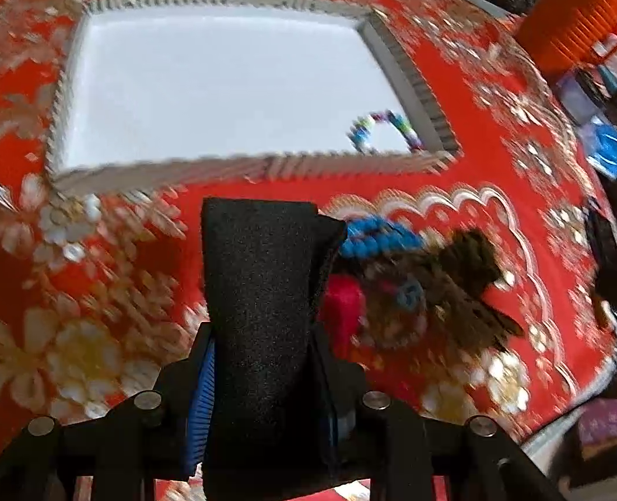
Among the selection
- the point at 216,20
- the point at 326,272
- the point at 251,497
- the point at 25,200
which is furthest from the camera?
the point at 216,20

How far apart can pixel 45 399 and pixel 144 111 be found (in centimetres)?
22.7

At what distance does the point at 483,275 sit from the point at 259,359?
0.747 feet

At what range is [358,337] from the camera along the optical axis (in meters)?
0.238

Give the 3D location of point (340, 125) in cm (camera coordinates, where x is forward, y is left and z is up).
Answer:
(30.5, -3.0, 11.1)

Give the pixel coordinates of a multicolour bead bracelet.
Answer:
(386,132)

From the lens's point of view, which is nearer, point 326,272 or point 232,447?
point 232,447

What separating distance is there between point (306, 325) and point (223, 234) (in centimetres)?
4.0

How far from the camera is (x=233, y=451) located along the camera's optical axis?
0.094 meters

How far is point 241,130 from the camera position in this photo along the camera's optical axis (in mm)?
271

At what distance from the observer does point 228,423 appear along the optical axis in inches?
3.78

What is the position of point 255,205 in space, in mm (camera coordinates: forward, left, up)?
(123, 18, 16)

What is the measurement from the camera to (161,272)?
213mm

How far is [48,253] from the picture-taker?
191 millimetres

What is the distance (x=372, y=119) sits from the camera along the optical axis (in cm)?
31.9

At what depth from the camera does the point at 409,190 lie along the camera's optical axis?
305 millimetres

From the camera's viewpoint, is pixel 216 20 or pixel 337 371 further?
pixel 216 20

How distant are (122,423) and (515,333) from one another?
26.7cm
